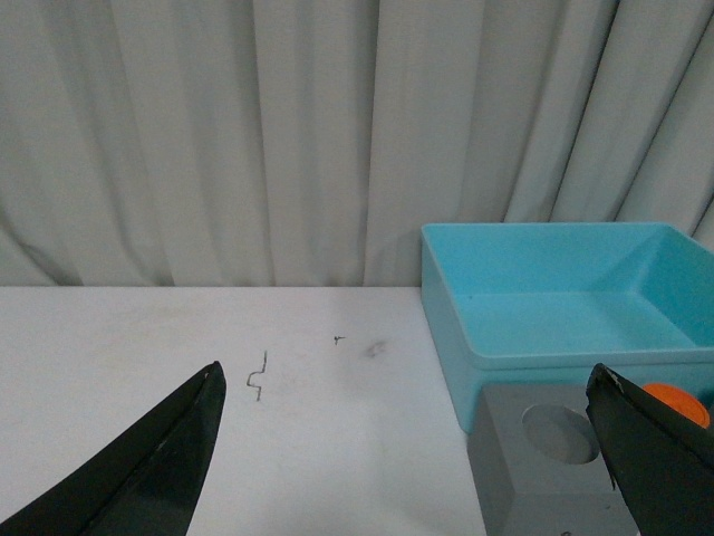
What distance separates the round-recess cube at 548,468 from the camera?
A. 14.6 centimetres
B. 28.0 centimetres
B.
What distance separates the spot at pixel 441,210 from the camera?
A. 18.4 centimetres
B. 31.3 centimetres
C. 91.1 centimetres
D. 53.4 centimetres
D.
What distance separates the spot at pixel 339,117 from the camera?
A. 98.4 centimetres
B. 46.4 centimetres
B.
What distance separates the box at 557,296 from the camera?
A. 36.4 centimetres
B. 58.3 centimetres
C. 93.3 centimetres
B.
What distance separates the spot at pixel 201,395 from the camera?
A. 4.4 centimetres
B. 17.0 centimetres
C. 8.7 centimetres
C.
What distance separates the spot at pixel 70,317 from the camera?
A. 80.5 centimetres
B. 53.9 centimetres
B.
